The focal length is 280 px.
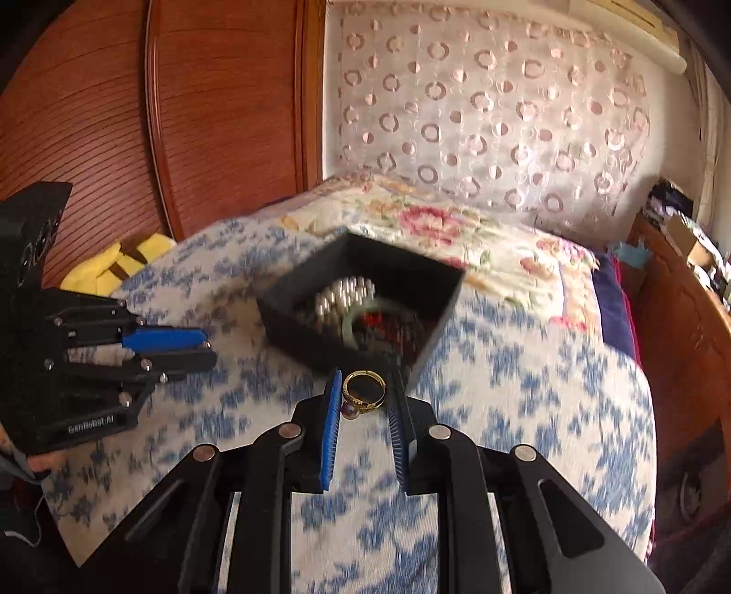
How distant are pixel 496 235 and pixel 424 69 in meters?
1.363

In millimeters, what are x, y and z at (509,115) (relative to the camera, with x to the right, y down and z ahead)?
(943, -1248, 1321)

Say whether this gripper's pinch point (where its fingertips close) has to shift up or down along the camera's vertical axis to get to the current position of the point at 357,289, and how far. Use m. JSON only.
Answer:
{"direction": "up", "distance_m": 0.053}

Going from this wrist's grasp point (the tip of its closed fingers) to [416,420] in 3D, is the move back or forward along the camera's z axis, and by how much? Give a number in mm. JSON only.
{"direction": "back", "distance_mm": 44}

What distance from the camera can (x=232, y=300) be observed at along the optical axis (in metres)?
0.283

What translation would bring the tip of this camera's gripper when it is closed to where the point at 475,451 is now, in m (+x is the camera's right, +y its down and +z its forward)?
(0.030, 0.003, -0.063)

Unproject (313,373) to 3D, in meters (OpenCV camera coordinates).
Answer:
(-0.040, 0.053, 0.220)

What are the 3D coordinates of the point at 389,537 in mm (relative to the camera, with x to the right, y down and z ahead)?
(15, 140, 129)

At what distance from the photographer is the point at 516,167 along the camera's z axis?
4.994 feet

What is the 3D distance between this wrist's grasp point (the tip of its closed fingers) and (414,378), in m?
0.064

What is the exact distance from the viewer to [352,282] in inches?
10.38

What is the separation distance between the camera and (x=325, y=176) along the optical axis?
2.242 meters

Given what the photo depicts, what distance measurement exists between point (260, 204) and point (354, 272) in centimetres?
101.7

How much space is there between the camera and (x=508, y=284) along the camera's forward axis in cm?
79.5

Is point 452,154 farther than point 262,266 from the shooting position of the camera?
Yes

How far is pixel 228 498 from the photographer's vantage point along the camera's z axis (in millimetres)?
57

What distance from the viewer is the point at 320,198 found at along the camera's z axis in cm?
109.1

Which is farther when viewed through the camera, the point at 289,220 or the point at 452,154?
the point at 452,154

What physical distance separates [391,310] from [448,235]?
0.875m

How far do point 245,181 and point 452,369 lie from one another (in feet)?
3.593

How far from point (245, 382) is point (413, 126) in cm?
204.9

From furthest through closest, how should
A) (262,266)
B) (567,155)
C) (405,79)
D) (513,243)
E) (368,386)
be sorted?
1. (405,79)
2. (567,155)
3. (513,243)
4. (262,266)
5. (368,386)

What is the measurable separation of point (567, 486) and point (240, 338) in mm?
259

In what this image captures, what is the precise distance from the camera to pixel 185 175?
72.5cm

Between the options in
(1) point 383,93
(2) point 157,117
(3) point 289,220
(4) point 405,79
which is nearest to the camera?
(2) point 157,117

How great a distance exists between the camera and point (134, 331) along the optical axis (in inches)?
5.15

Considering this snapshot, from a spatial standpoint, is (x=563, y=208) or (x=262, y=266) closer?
(x=262, y=266)
